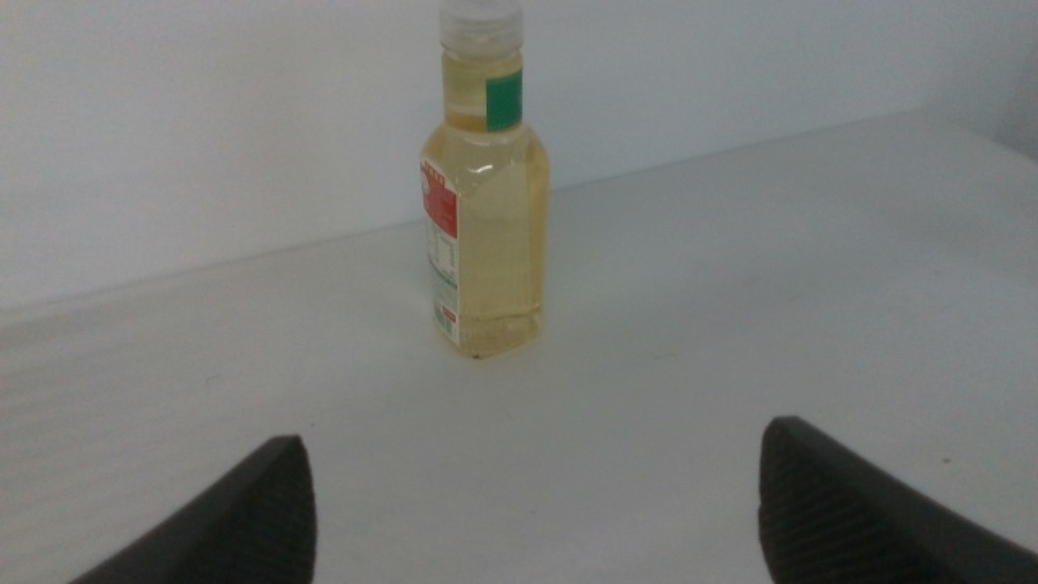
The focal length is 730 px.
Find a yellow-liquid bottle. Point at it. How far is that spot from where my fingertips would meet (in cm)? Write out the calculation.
Where the fingertips would meet: pixel (543, 484), depth ≈ 11.9 cm
Yellow-liquid bottle: pixel (484, 193), depth ≈ 38.6 cm
Ahead = object depth − fingertip depth = 38.6 − 11.9 = 26.7 cm
Right of the fingertips ≈ -2.2 cm
Down from the fingertips ≈ -8.3 cm
Distance = √(ahead² + right² + down²) = √(26.7² + (-2.2)² + (-8.3)²) = 28.0 cm
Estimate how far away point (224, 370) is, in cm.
46.0
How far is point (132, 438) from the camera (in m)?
0.409
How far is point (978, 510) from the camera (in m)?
0.379
